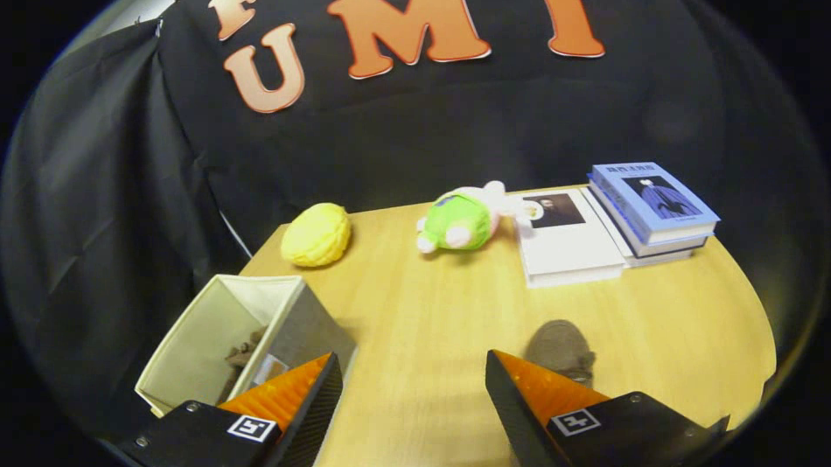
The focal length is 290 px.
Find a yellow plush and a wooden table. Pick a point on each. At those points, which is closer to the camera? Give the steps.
Yellow plush: pixel (316, 233), depth: about 56.0 cm
Wooden table: pixel (422, 331), depth: about 39.9 cm
Comparison: 39.9 < 56.0
Closer: wooden table
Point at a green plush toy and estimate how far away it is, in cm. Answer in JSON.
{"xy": [458, 221], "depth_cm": 44.6}
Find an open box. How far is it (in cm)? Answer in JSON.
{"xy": [241, 341], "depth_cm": 37.3}
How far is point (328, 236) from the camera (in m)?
0.57
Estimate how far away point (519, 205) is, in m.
0.43
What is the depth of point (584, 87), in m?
0.53
